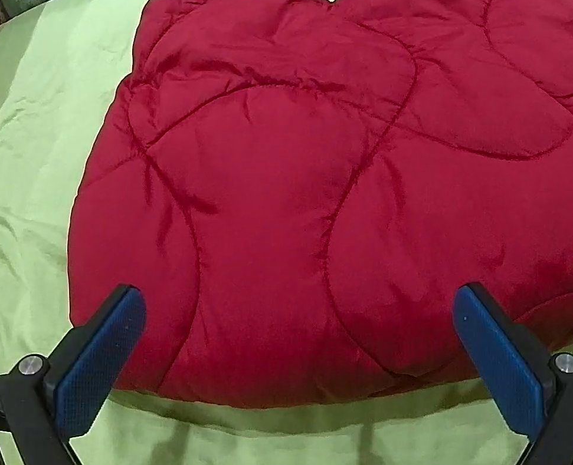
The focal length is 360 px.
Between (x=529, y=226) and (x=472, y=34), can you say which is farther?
(x=472, y=34)

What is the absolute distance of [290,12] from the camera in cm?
23.6

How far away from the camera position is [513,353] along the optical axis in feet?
0.230

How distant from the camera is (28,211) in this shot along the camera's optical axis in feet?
0.978

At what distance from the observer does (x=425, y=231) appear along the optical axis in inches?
5.97

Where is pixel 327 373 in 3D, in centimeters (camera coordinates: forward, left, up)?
(15.4, -1.8, -6.4)

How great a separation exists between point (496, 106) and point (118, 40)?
44.9 cm

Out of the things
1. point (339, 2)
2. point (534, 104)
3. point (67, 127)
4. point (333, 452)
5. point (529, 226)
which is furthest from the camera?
point (67, 127)

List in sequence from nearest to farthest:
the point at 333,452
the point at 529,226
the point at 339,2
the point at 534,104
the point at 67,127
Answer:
the point at 529,226, the point at 534,104, the point at 333,452, the point at 339,2, the point at 67,127

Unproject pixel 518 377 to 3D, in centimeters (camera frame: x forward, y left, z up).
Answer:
(6.6, -5.1, -3.5)

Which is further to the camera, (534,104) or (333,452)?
(333,452)

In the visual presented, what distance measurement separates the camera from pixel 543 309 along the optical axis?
138 millimetres

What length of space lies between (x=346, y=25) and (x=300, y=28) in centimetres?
3.4

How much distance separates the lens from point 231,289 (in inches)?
6.30

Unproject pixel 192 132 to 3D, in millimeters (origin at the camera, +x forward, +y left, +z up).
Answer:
(192, 53, 55)

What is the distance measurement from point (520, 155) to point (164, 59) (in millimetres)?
233

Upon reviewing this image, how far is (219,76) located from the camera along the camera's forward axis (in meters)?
0.206

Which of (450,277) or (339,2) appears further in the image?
(339,2)

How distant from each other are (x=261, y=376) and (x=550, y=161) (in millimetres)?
181

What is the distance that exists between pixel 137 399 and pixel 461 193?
23.1 centimetres

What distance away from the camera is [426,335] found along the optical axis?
145 mm

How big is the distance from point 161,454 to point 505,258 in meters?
0.225

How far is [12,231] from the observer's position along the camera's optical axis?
27.5cm
